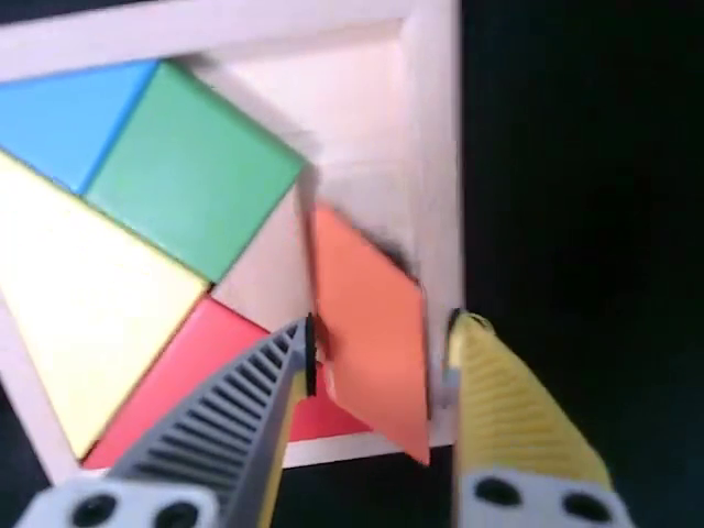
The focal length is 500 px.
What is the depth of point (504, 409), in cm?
9.4
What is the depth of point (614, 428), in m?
0.15
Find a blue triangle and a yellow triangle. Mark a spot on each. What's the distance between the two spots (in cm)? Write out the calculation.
Blue triangle: at (62, 120), depth ≈ 10.6 cm
Yellow triangle: at (96, 299), depth ≈ 12.2 cm
Difference in the image plane ≈ 3.9 cm
Depth difference = 12.2 - 10.6 = 1.6 cm
Straight-line distance = √(difference in the image plane² + depth difference²) = √(3.9² + 1.6²) = 4.2 cm
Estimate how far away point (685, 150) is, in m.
0.12
